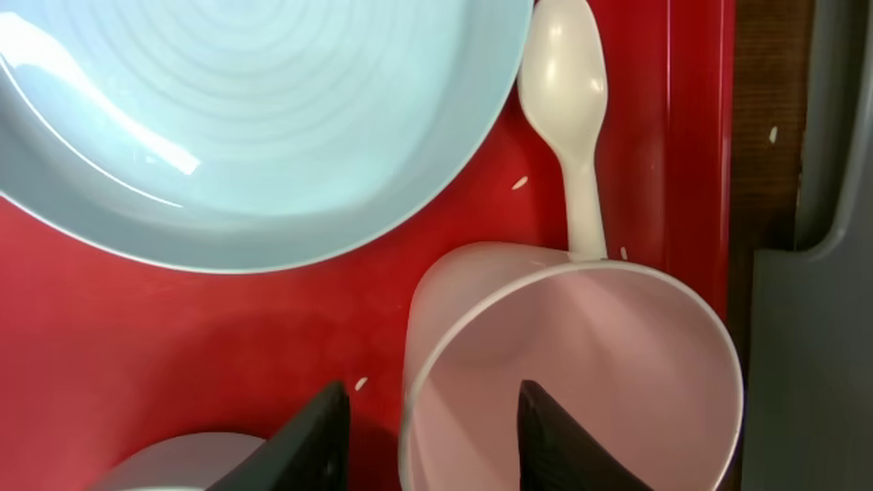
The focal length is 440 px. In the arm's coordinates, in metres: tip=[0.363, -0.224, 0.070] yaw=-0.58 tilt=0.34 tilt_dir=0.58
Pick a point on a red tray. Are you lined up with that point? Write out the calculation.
Red tray: pixel (153, 353)
Where the gripper would land: (407, 309)
Gap right in the image ~ -0.092 m
Gap up in the image ~ -0.016 m
Image right, in the arm's axes = (cos(yaw), sin(yaw)) = (cos(-0.58), sin(-0.58)) = (0.836, -0.548)
Image up, in the arm's axes = (-sin(yaw), cos(yaw)) = (0.548, 0.836)
Move = gap right * image right + gap up * image up = -0.092 * (0.836, -0.548) + (-0.016) * (0.548, 0.836) = (-0.086, 0.037) m
New position = tip + move = (0.363, -0.224) + (-0.086, 0.037) = (0.277, -0.187) m
Distance to move = sqrt((-0.086)**2 + 0.037**2) = 0.094 m
Lined up (within 0.02 m)? 0.094 >= 0.02, so no
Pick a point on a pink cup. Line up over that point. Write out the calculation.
Pink cup: pixel (595, 328)
Where the gripper would land: (407, 309)
Gap right in the image ~ 0.058 m
Gap up in the image ~ 0.001 m
Image right, in the arm's axes = (cos(yaw), sin(yaw)) = (cos(-0.58), sin(-0.58)) = (0.836, -0.548)
Image up, in the arm's axes = (-sin(yaw), cos(yaw)) = (0.548, 0.836)
Move = gap right * image right + gap up * image up = 0.058 * (0.836, -0.548) + 0.001 * (0.548, 0.836) = (0.049, -0.031) m
New position = tip + move = (0.363, -0.224) + (0.049, -0.031) = (0.412, -0.255) m
Distance to move = sqrt(0.049**2 + (-0.031)**2) = 0.058 m
Already lined up (within 0.02 m)? 0.058 >= 0.02, so no
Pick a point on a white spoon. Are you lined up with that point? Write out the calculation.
White spoon: pixel (562, 77)
Where the gripper would land: (407, 309)
Gap right in the image ~ 0.052 m
Gap up in the image ~ 0.083 m
Image right, in the arm's axes = (cos(yaw), sin(yaw)) = (cos(-0.58), sin(-0.58)) = (0.836, -0.548)
Image up, in the arm's axes = (-sin(yaw), cos(yaw)) = (0.548, 0.836)
Move = gap right * image right + gap up * image up = 0.052 * (0.836, -0.548) + 0.083 * (0.548, 0.836) = (0.089, 0.041) m
New position = tip + move = (0.363, -0.224) + (0.089, 0.041) = (0.452, -0.183) m
Distance to move = sqrt(0.089**2 + 0.041**2) = 0.098 m
Lined up (within 0.02 m)? 0.098 >= 0.02, so no
